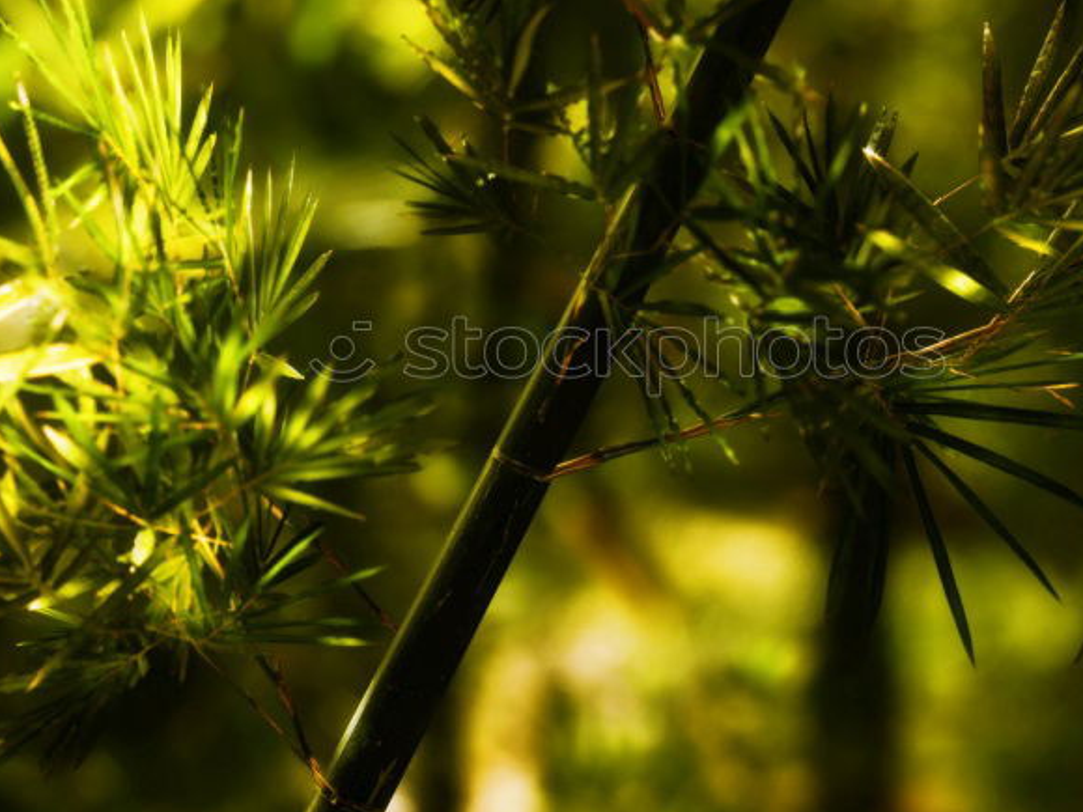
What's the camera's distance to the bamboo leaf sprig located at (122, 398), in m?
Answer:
0.70
